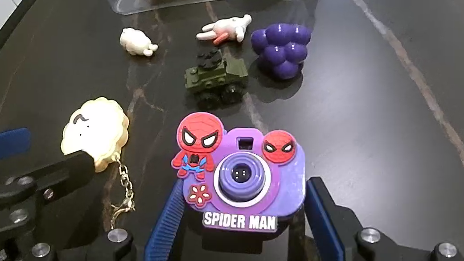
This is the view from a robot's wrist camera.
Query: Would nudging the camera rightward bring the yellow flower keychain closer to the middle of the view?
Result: no
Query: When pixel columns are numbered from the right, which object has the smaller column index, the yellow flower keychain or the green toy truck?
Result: the green toy truck
